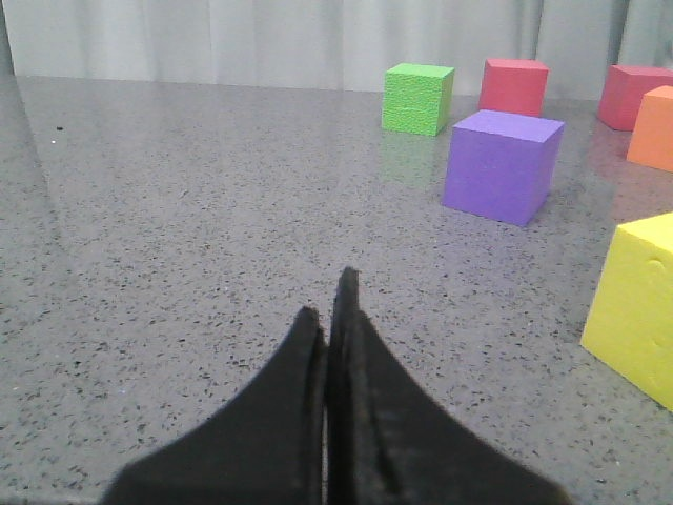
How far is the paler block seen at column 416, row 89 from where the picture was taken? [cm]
The depth is 52.3 centimeters.
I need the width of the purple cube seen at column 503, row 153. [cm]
Just about 7.4 centimeters.
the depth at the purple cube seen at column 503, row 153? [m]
Close to 0.337 meters.
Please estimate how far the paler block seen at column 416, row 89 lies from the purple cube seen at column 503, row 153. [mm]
I get 210 millimeters.
